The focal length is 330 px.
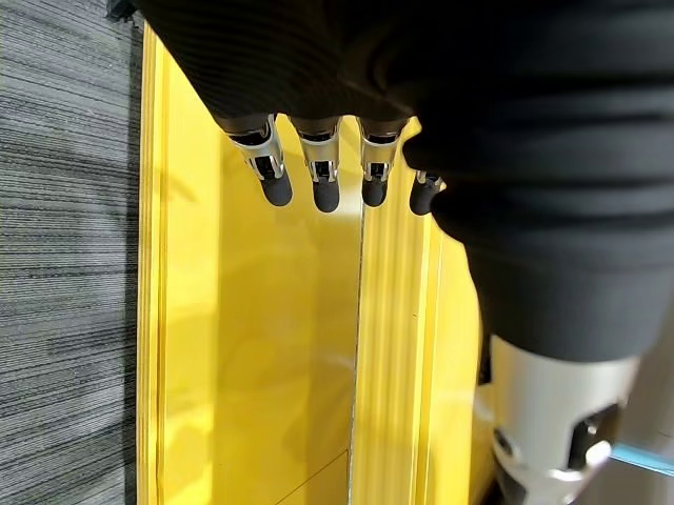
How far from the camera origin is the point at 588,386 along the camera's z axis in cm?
5.8

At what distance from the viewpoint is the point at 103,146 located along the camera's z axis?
0.529 meters

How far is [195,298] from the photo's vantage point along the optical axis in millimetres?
448

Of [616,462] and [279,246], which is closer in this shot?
[279,246]

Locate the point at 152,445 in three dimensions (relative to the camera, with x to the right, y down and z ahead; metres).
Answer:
(-0.242, 0.220, 0.418)

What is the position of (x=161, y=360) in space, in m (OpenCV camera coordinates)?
(-0.232, 0.113, 0.421)

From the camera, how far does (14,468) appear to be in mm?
454

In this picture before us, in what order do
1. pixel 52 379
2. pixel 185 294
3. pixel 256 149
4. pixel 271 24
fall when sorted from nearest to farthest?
pixel 271 24 < pixel 256 149 < pixel 185 294 < pixel 52 379

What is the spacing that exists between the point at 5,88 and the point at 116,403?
488 mm

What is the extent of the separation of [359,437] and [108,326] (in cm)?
51.4

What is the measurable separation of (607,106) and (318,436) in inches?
28.91

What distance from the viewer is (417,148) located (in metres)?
0.062

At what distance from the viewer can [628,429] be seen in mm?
685

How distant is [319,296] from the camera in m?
0.657

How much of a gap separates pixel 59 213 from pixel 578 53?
2.092 feet

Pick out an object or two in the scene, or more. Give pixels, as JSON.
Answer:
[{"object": "shelf", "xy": [253, 346]}]

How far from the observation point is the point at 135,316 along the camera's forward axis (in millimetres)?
573

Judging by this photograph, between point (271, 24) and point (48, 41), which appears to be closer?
point (271, 24)
